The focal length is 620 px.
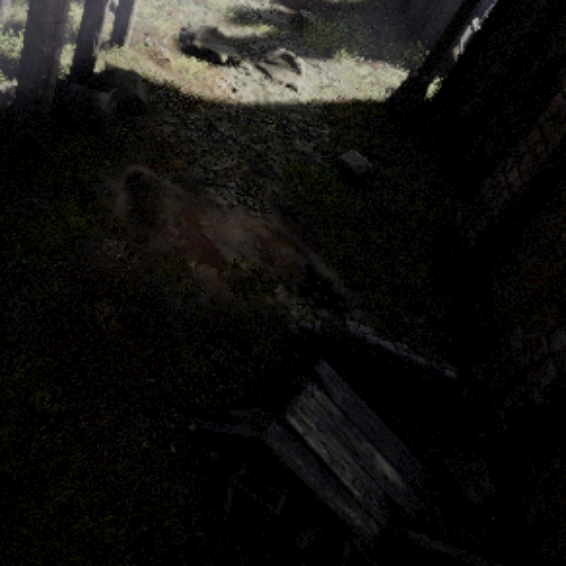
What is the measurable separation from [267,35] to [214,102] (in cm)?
483

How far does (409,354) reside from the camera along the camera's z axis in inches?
374

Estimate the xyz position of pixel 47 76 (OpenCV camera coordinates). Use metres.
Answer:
(-3.57, -3.15, 8.72)

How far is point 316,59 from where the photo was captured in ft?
57.9

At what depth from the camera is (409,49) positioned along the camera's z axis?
20466mm

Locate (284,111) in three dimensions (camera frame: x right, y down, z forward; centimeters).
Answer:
(-2, -406, 1446)

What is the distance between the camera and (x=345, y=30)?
18270 millimetres

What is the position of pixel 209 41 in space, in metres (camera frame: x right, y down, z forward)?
(-1.87, -6.06, 14.91)

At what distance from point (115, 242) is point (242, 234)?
8.25 ft

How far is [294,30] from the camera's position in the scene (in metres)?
18.3

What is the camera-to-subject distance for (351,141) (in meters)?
15.1

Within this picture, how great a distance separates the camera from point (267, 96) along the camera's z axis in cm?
1491

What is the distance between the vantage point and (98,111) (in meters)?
10.4

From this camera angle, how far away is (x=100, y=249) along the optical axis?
9.04 m
